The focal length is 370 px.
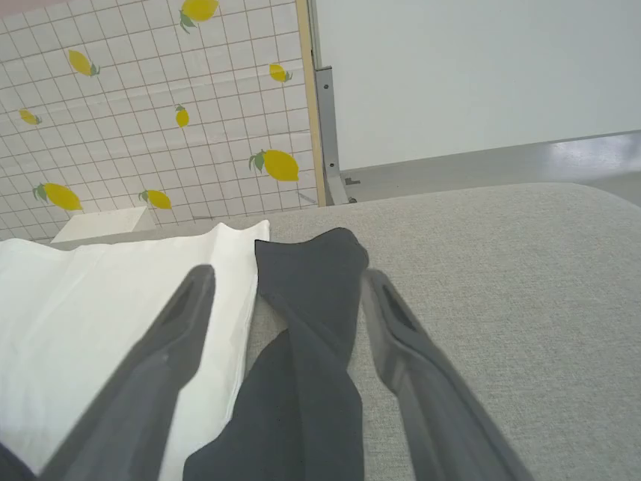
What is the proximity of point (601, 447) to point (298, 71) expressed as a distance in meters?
0.732

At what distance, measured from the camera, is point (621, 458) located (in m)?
0.207

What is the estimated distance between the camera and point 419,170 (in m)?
1.123

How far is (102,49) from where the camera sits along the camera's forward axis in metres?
0.691

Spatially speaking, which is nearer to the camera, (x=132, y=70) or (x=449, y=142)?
(x=132, y=70)

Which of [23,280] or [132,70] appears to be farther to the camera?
[132,70]

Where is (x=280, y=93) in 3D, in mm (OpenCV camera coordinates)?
(-83, -310, 771)

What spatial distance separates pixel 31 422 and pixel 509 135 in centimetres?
117.3

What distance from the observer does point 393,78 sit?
3.111 ft

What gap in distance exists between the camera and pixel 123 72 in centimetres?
71.9

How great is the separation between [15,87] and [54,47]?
14.2 cm

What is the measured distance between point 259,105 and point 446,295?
62.8cm

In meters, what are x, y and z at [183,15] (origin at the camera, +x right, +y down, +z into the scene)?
(-0.260, -0.431, 0.673)

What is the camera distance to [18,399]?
0.774 feet

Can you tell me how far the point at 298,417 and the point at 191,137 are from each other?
29.20 inches

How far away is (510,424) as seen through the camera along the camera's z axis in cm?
22.2

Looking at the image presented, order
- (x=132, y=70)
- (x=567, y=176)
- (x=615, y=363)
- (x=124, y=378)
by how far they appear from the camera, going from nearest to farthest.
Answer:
(x=124, y=378) < (x=615, y=363) < (x=132, y=70) < (x=567, y=176)

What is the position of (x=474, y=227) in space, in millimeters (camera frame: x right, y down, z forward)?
(147, -13, 375)

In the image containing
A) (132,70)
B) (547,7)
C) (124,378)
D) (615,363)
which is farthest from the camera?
(547,7)

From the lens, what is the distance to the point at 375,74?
940 millimetres

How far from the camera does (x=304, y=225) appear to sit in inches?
15.56

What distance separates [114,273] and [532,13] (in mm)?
1041

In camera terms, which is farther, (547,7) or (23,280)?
(547,7)
